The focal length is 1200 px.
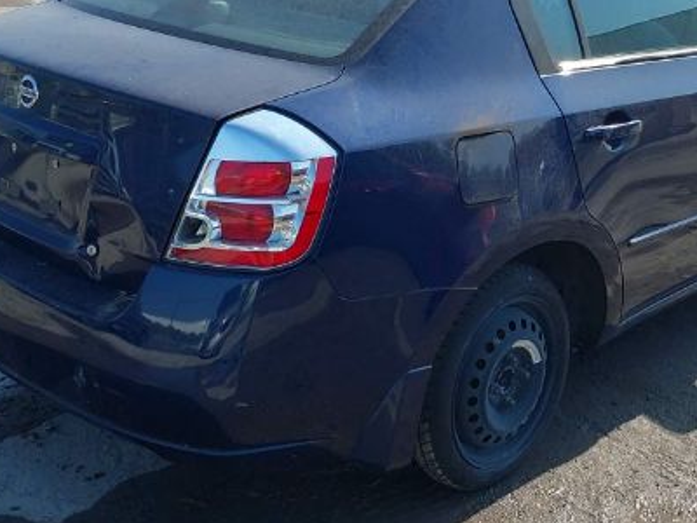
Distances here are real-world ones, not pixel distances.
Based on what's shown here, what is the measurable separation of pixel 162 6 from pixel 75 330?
1082 millimetres

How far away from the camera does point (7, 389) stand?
3939 millimetres

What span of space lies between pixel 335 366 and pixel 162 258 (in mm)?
467

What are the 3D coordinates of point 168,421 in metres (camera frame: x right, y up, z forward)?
(-0.41, -0.36, 2.78)

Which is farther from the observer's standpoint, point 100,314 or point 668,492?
point 668,492

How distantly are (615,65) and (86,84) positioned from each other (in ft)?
4.94

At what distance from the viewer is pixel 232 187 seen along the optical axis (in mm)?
2708

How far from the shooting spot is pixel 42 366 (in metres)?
3.02

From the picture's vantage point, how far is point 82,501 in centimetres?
333

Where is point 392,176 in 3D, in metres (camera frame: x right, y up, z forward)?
(0.10, 0.20, 2.80)

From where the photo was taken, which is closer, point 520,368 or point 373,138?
point 373,138

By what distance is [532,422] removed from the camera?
3.48 meters

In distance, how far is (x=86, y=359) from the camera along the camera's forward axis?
2871 mm

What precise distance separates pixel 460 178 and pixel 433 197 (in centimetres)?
10

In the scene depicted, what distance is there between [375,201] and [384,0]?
2.20 ft

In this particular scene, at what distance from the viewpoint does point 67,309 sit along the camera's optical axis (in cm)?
290

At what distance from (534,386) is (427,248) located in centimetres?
76

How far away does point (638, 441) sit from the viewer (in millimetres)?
3674

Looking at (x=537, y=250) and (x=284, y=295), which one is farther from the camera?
(x=537, y=250)

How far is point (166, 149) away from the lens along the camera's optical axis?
9.12 ft

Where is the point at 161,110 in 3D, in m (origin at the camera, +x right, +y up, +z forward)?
(-0.44, 0.35, 2.81)
